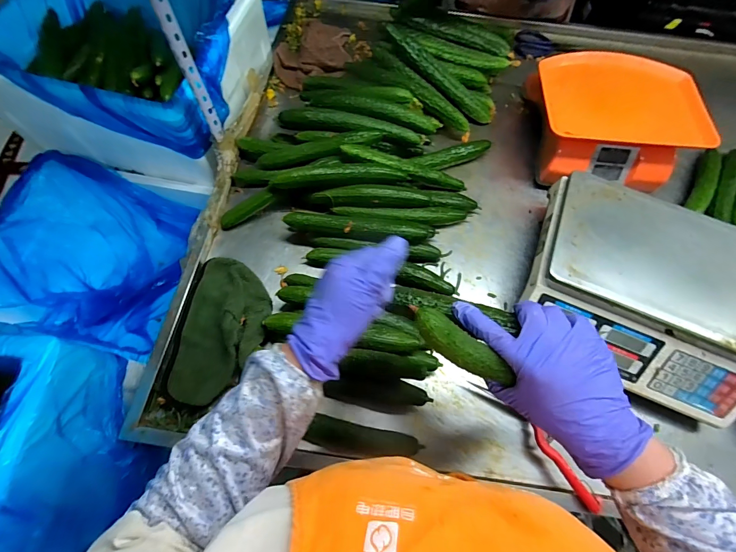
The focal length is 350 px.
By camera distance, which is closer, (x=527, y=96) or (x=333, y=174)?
(x=333, y=174)

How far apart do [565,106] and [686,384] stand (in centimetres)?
49.5

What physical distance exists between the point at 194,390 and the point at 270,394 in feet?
0.89

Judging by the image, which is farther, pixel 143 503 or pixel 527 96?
pixel 527 96

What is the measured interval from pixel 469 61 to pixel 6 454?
0.98 meters

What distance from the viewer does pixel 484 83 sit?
30.62 inches

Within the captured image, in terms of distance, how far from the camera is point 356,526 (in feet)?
0.68

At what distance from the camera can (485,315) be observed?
353 mm

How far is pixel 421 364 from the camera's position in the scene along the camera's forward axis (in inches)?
18.69

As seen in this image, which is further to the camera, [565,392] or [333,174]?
[333,174]

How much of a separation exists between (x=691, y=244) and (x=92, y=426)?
902 millimetres

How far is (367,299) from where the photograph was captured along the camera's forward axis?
0.31m

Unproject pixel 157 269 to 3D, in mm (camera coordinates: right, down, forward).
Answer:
(-522, -17, 862)

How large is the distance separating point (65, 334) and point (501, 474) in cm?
89.6

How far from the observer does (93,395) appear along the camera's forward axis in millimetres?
461

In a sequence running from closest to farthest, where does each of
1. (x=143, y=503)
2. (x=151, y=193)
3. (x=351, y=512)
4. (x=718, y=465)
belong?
1. (x=351, y=512)
2. (x=143, y=503)
3. (x=718, y=465)
4. (x=151, y=193)

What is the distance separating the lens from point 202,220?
0.62m

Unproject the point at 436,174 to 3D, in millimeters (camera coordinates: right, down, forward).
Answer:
(132, -195, 669)

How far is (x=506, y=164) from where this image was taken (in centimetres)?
73.4

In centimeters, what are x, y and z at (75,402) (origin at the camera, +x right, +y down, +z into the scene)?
(-36.4, 15.7, 43.2)

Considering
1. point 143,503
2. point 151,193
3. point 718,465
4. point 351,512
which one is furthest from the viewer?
point 151,193

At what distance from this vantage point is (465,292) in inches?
23.90

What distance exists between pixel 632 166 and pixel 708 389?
0.40 meters
